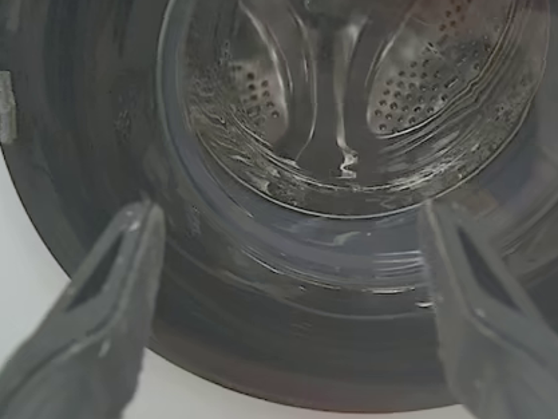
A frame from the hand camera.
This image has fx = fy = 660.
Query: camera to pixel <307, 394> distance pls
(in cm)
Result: 50.8 centimeters
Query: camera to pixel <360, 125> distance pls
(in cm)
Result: 50.7 centimeters
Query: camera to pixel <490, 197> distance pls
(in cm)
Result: 51.4 centimeters
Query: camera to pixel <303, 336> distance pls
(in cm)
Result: 49.3 centimeters
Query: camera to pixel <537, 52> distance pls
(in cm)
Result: 45.6 centimeters
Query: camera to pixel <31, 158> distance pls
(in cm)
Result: 42.0 centimeters
